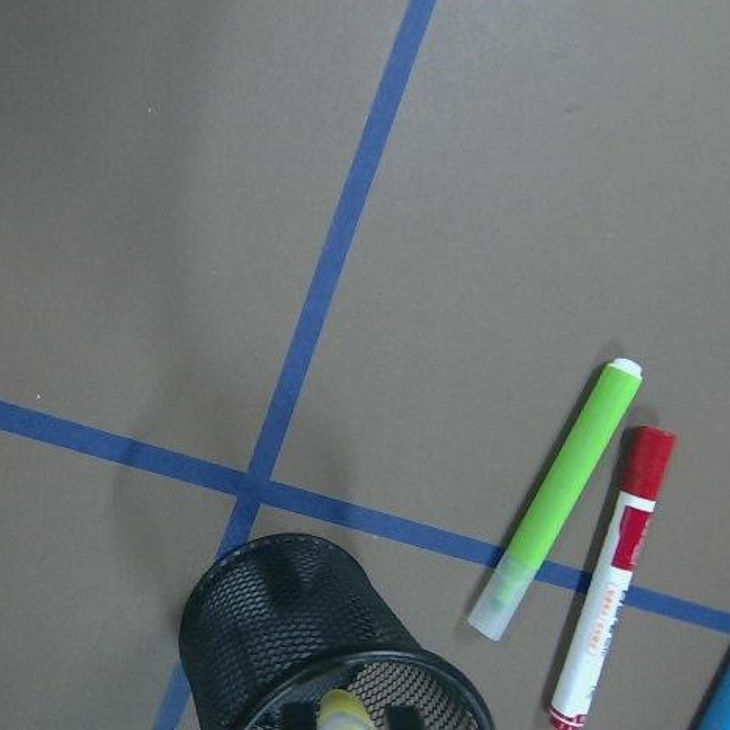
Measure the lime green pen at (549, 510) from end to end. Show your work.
Physical span ≈ 13.4 cm
Edges: (483, 632), (630, 361)
Span in pixels = √((630 - 483)² + (632 - 361)²) = 308 px
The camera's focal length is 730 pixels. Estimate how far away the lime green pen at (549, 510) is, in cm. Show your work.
Distance from the camera = focal length · physical span / span in pixels = 730 · 13.4 / 308 = 31.8 cm
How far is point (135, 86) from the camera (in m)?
0.25
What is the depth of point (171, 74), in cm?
25.6
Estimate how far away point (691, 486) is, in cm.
34.0
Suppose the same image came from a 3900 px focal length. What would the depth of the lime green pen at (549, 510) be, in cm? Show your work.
Distance from the camera = focal length · physical span / span in pixels = 3900 · 13.4 / 308 = 169.7 cm
